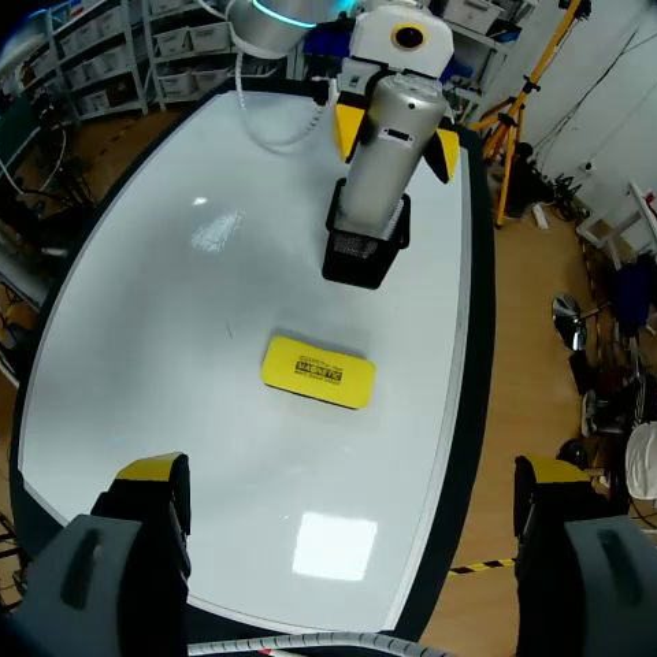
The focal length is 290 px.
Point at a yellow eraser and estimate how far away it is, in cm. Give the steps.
Location: (300, 368)
Edges: (264, 358), (371, 387)
Span in pixels = √((371 − 264)² + (387 − 358)²) = 111 px
Real span ≈ 10.8 cm
Distance = focal length × real span / span in pixels = 290 × 10.8 / 111 = 28.2 cm
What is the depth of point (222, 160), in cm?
37.7
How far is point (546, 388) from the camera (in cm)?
126.7
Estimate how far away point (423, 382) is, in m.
0.321
